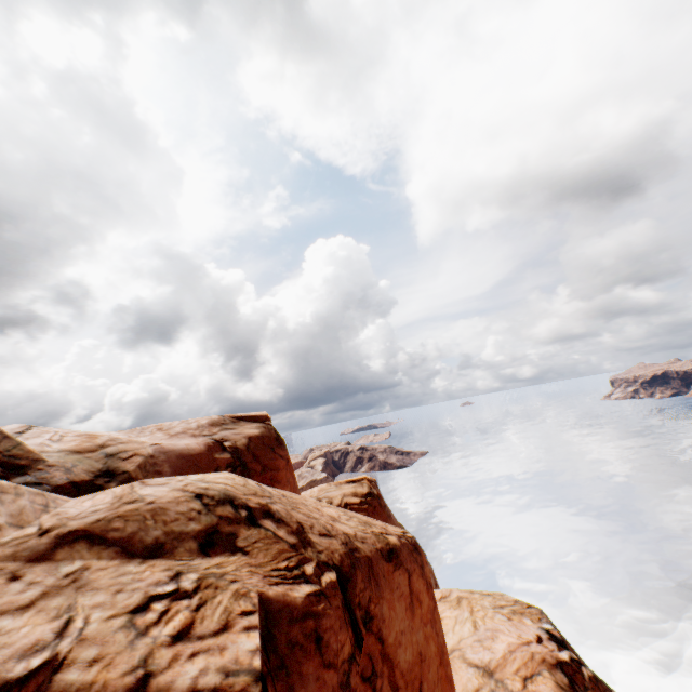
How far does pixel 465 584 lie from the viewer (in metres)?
48.3

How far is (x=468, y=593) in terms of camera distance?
19906mm

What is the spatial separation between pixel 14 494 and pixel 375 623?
9821mm

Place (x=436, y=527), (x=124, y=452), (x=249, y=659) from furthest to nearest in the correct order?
(x=436, y=527)
(x=124, y=452)
(x=249, y=659)

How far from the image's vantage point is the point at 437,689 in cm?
1138

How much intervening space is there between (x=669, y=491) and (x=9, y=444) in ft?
300

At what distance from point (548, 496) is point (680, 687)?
156ft

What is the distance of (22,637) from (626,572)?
60970 millimetres

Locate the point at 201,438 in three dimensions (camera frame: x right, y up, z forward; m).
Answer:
(-7.13, -4.57, 17.09)

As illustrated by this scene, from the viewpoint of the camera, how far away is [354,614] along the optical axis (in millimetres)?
9062

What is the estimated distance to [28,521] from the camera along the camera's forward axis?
24.9 feet

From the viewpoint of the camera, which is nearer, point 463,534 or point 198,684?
point 198,684

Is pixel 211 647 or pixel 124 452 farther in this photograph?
pixel 124 452

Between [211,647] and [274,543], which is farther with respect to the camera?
[274,543]

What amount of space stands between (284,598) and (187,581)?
2.02 metres

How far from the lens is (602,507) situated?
63.0 meters

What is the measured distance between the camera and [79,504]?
28.2ft

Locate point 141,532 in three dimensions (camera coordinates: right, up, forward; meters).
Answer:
(-4.65, -4.23, 7.85)

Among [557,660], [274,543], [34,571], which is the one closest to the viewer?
[34,571]

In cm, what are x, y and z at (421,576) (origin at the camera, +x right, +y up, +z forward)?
(299, -917, 1375)

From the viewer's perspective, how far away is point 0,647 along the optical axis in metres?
4.77

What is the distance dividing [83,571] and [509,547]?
212ft

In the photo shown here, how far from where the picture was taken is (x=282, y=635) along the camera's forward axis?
675cm
